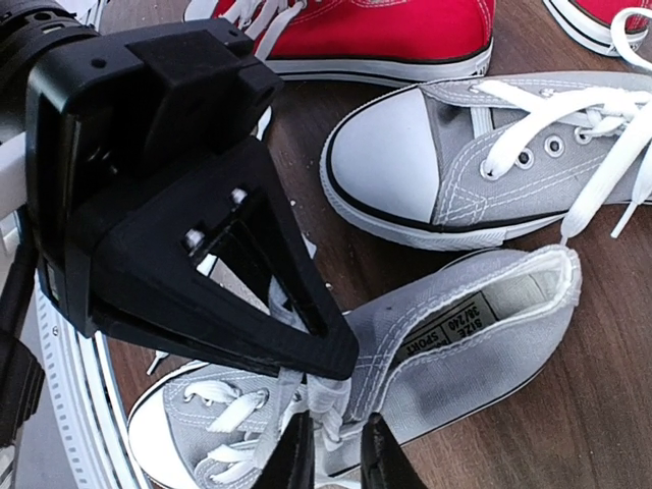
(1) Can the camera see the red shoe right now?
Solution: yep
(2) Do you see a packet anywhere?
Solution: nope
